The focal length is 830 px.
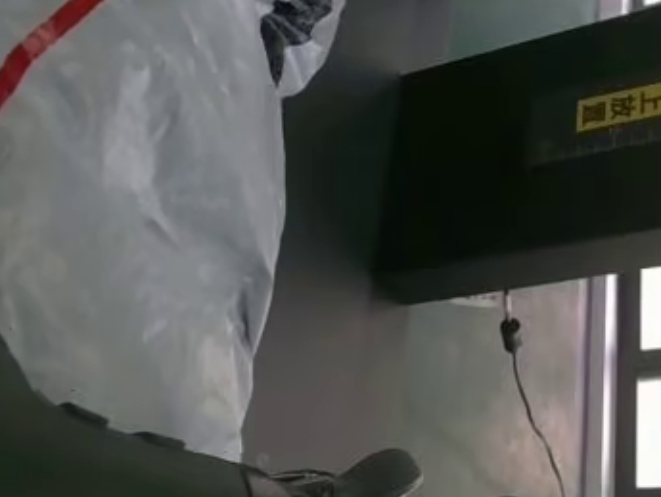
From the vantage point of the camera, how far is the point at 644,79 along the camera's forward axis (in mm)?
422

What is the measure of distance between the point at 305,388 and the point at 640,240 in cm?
17.6

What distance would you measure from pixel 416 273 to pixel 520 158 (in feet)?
0.273

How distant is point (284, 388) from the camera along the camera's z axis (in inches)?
15.20

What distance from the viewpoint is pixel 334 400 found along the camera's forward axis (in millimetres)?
415

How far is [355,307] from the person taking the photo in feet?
1.444

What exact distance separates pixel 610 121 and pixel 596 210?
54 mm

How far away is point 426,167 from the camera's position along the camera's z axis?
47.2 centimetres

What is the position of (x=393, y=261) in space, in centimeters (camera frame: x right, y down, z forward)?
(3.6, 0.8, 45.5)

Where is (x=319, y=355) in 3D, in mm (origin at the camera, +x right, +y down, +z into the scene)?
(-4, 53, 411)

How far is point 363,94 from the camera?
1.574 ft

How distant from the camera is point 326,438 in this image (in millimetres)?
405

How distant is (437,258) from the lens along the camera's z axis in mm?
437

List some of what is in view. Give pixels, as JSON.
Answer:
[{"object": "package", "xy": [123, 165]}]
